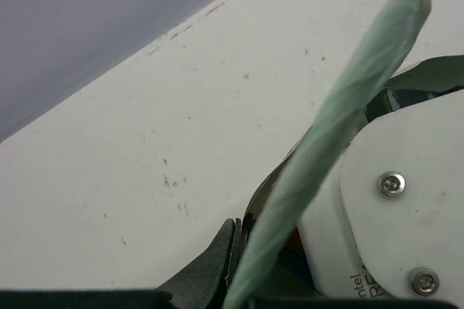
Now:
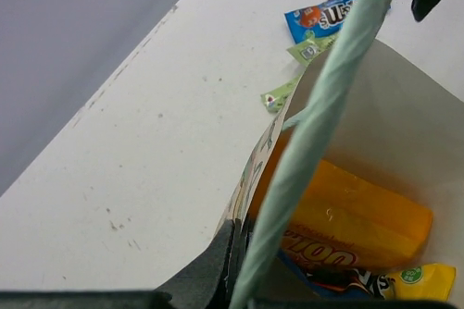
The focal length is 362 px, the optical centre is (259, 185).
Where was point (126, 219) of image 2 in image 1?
[181, 178]
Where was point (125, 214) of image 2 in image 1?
[182, 172]
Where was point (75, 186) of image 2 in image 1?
[136, 122]
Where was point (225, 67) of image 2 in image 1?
[332, 45]
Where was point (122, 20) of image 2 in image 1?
out of view
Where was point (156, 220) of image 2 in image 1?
[212, 191]
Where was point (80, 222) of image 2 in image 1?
[133, 163]
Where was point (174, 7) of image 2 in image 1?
out of view
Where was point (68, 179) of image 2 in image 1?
[131, 112]
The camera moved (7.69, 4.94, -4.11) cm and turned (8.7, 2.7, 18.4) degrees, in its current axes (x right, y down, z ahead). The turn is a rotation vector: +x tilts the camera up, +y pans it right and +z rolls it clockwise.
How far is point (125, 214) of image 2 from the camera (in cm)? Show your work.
In image 1: (182, 172)
Lens distortion: small
Without the rotation = (182, 172) rotated by (-8.7, -2.7, -18.4) degrees = (172, 255)
Shift in x = 172 − 125 = 47 px
Pixels from centre = 172 − 259 = -87 px
Depth = (focal length × move right − pixels from centre × move ahead) / shift = (362 × 7.69 − (-87) × (-4.11)) / 47 = (2783.78 − 357.57) / 47 = 2426.21 / 47 = 51.6 cm
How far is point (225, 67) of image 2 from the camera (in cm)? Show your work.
In image 1: (332, 45)
Lens distortion: small
Without the rotation = (332, 45) rotated by (-8.7, -2.7, -18.4) degrees = (275, 93)
Shift in x = 275 − 225 = 50 px
Pixels from centre = 275 − 259 = 16 px
Depth = (focal length × move right − pixels from centre × move ahead) / shift = (362 × 7.69 − 16 × (-4.11)) / 50 = (2783.78 − (-65.76)) / 50 = 2849.54 / 50 = 57.0 cm
